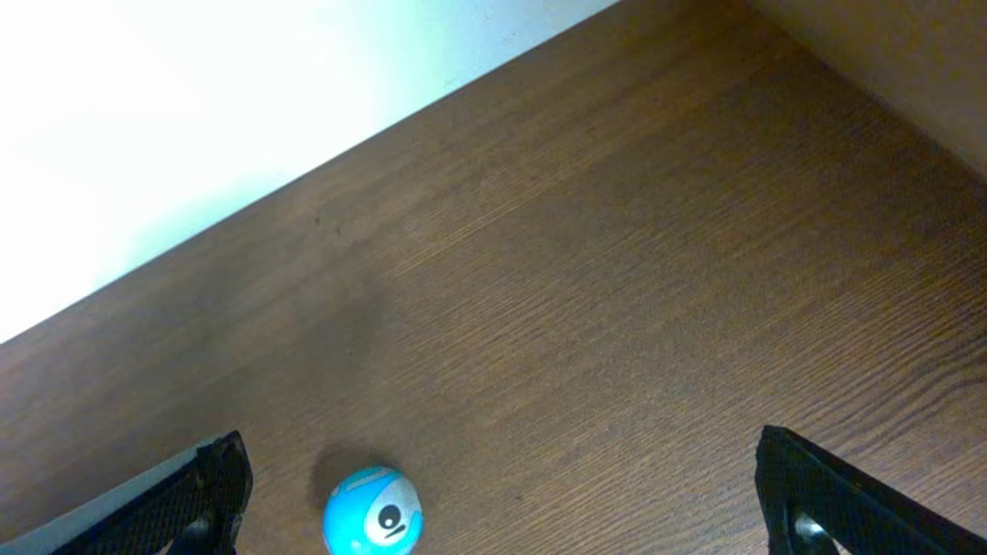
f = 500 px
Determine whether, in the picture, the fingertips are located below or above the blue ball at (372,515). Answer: Above.
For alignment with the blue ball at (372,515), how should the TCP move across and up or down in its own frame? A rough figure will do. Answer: Left 7 cm; down 17 cm.
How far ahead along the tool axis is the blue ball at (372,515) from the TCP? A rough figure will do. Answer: About 13 cm.
